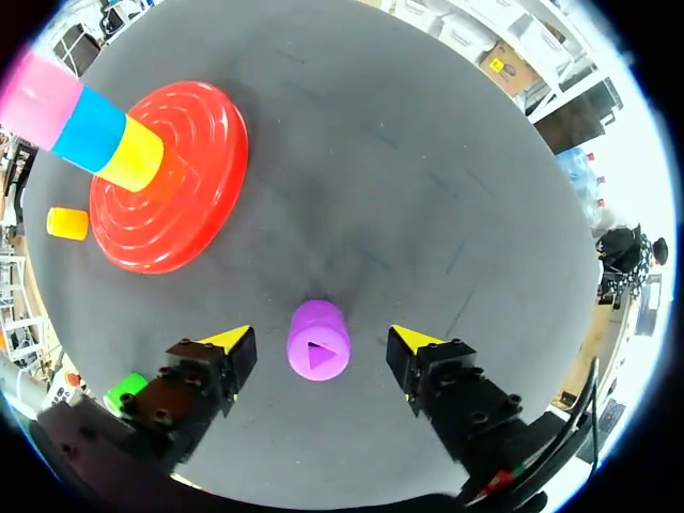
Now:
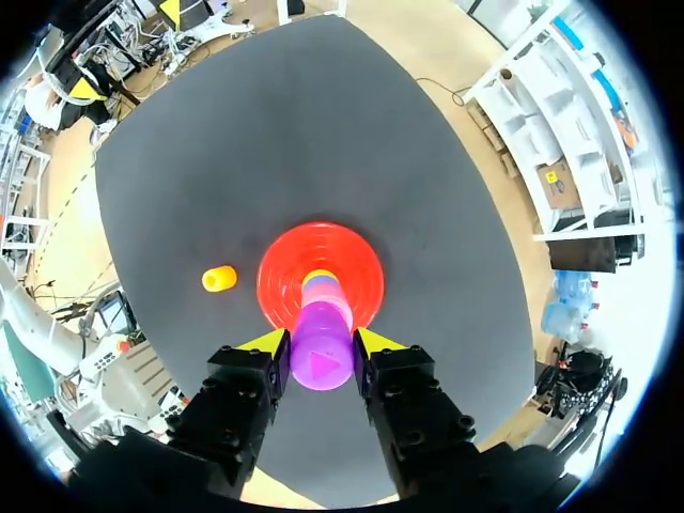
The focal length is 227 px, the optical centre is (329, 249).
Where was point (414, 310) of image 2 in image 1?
[315, 143]
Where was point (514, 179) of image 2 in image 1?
hidden
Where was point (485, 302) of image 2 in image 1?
[459, 115]
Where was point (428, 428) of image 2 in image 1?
on the gripper
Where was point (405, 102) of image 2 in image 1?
out of view
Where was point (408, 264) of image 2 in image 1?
[274, 89]
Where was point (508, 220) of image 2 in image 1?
hidden
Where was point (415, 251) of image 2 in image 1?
[279, 74]
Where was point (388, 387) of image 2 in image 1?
on the gripper
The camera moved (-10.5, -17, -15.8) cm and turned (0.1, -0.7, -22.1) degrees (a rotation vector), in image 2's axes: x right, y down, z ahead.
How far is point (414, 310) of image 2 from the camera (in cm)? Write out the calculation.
Match in image 1: (315, 143)
Lens distortion: too large to triangulate
Depth by eye ≈ 31.6 cm
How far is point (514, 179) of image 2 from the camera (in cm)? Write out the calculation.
Match in image 1: hidden, so can't triangulate
Depth by eye ≈ 107.3 cm
